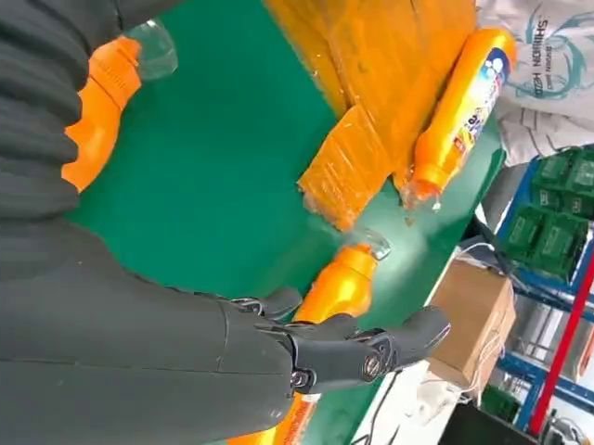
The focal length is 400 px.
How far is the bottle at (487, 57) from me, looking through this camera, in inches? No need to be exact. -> I'd estimate 23 in.
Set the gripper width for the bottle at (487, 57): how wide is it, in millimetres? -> 75 mm
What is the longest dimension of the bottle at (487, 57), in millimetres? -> Maybe 279 mm.
